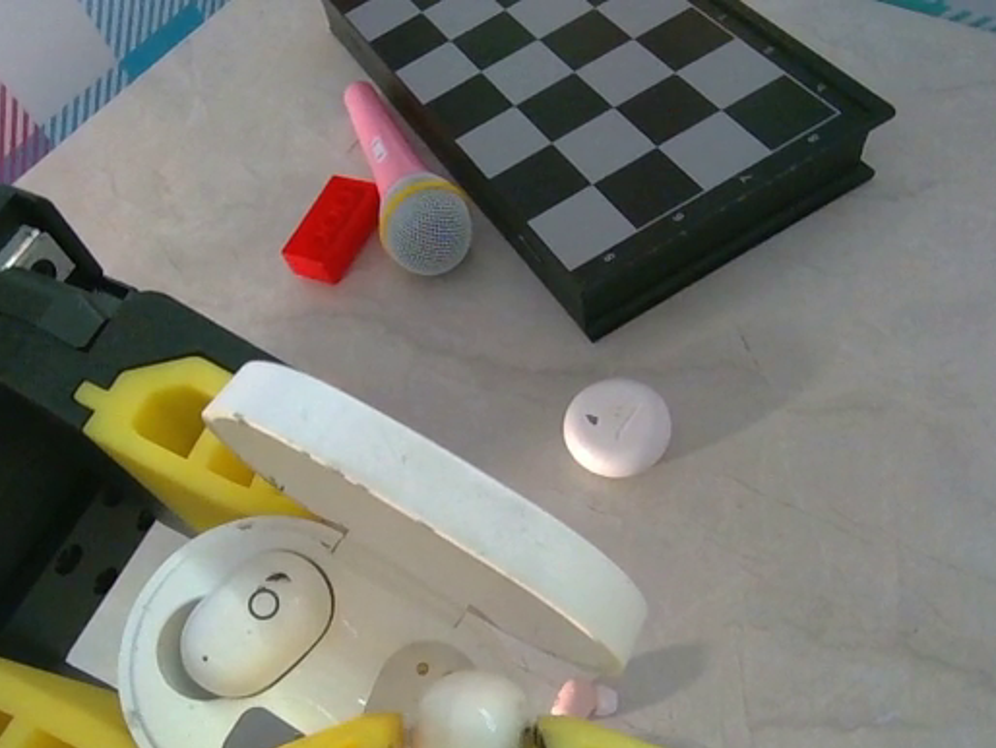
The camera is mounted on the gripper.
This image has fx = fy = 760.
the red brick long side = 7 centimetres
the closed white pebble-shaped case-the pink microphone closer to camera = the closed white pebble-shaped case
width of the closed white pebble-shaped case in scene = 5 centimetres
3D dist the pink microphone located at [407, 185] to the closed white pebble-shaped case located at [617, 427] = 18 centimetres
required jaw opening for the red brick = 4 centimetres
